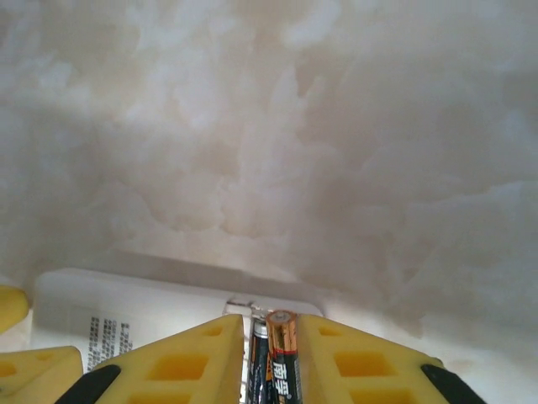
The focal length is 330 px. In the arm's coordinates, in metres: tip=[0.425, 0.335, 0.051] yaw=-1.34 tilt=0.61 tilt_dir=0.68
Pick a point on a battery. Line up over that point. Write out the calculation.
Battery: pixel (282, 353)
Going straight down, the gripper lands at: (289, 313)
Offset right in the image ~ -0.003 m
Offset up in the image ~ -0.014 m
Image right, in the arm's axes = (cos(yaw), sin(yaw)) = (cos(-1.34), sin(-1.34)) = (0.229, -0.973)
Image up, in the arm's axes = (-sin(yaw), cos(yaw)) = (0.973, 0.229)
Move = offset right * image right + offset up * image up = -0.003 * (0.229, -0.973) + (-0.014) * (0.973, 0.229) = (-0.014, 0.000) m
Target = tip + move = (0.425, 0.335) + (-0.014, 0.000) = (0.411, 0.335) m
Length of the move = sqrt((-0.014)**2 + 0.000**2) = 0.014 m
Lined up already (within 0.02 m)? 0.014 < 0.02, so yes
